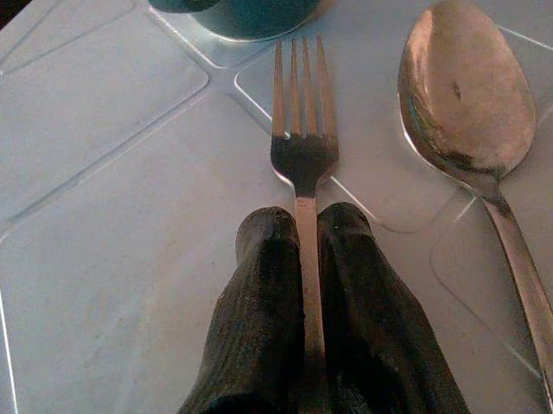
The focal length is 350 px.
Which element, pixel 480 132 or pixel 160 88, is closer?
pixel 480 132

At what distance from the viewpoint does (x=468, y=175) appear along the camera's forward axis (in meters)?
0.106

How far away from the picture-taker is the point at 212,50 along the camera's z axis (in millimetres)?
164

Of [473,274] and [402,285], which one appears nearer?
[402,285]

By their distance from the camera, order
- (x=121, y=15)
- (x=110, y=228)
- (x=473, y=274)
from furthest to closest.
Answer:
(x=121, y=15) → (x=110, y=228) → (x=473, y=274)

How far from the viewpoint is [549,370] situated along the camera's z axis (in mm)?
77

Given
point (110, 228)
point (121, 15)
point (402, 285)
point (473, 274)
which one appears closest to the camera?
point (402, 285)

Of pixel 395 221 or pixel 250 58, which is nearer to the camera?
pixel 395 221

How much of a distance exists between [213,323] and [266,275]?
1.4 cm

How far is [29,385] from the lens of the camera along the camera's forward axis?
3.53 inches

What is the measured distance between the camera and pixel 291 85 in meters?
0.140

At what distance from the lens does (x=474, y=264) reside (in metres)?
0.096

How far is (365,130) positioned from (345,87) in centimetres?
2.3

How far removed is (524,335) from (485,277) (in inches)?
0.62

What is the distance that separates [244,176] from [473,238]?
0.240 feet

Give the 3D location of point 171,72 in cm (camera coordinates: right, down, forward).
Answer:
(-4.8, -5.9, 15.9)

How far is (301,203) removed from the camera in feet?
0.367

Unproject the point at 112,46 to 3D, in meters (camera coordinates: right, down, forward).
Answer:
(-0.086, -0.082, 0.182)

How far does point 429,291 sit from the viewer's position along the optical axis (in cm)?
9.4

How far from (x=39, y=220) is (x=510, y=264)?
14.8 cm

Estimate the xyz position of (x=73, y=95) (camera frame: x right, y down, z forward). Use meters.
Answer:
(-0.094, -0.050, 0.162)

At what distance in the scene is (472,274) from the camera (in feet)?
0.309

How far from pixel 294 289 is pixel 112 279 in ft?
0.214
